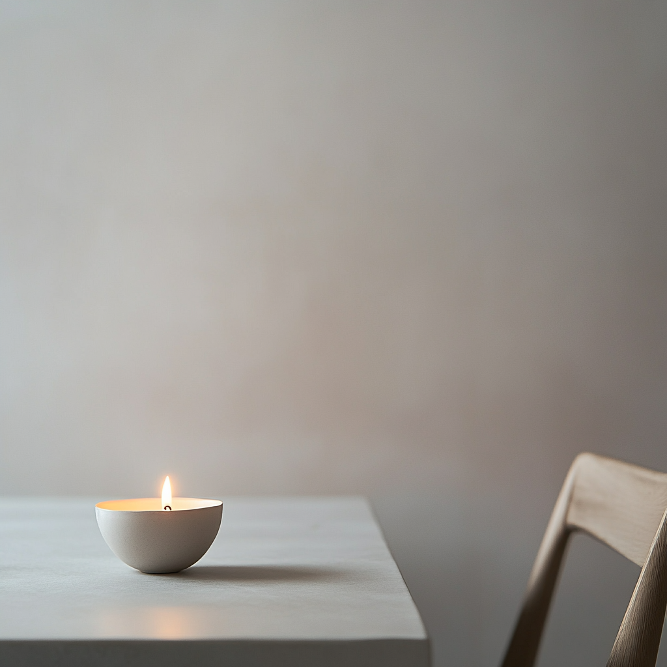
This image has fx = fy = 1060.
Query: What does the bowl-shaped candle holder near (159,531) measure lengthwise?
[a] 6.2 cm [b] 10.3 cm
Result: b
